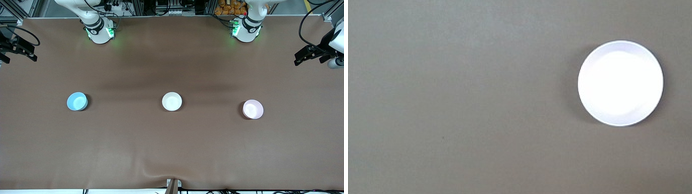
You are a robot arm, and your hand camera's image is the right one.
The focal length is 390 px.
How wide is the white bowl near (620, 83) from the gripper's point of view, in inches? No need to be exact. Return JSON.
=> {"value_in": 5}
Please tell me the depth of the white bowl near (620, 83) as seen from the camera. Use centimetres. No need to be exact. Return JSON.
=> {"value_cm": 60}
